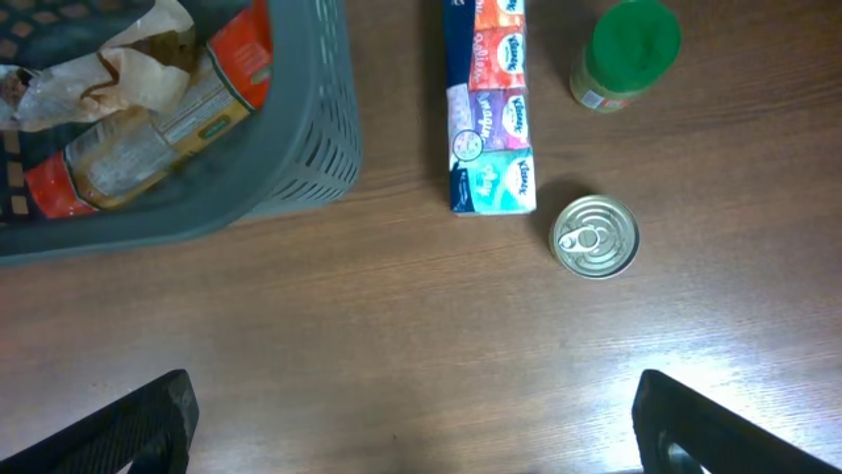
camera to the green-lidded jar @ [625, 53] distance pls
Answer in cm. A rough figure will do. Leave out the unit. 33
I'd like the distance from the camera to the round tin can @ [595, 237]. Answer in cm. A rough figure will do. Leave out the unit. 39
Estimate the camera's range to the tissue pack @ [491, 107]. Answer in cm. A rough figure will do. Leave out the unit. 37
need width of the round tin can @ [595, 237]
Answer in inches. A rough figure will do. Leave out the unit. 3
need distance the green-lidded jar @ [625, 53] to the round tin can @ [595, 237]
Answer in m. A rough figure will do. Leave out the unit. 0.15
